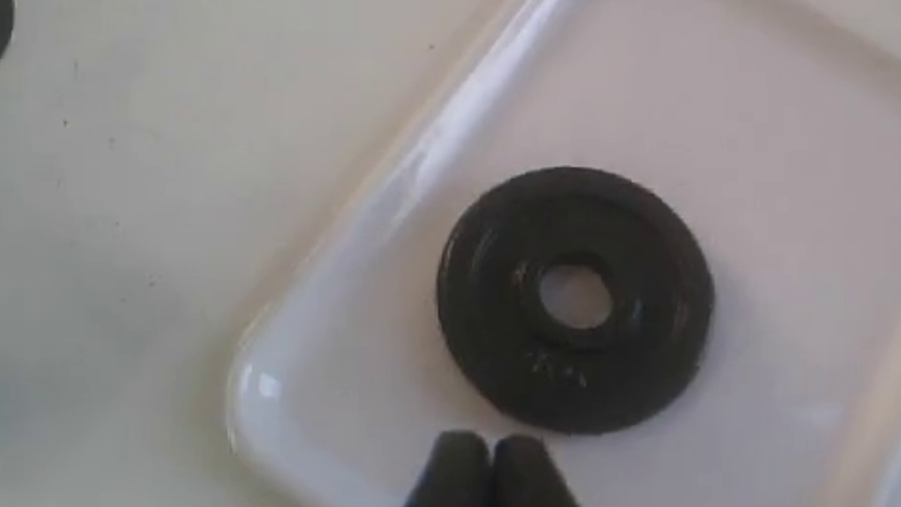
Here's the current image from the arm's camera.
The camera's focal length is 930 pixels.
Operator: Looking at the picture, what's the actual width of the black plate (inches)?
Robot: Approximately 3.6 inches.
Operator: Work out how far the white tray seen at (833, 202) is from the black plate seen at (577, 299). Measure in inches.
Robot: Approximately 4.1 inches.
